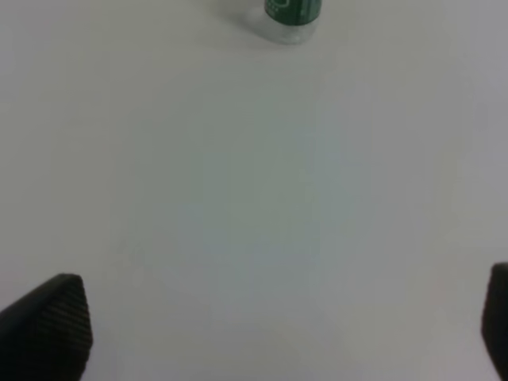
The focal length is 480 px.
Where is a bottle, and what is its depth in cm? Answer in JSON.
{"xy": [286, 21], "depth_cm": 44.4}
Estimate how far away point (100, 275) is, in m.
0.32
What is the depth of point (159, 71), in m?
0.43
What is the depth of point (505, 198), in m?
0.36
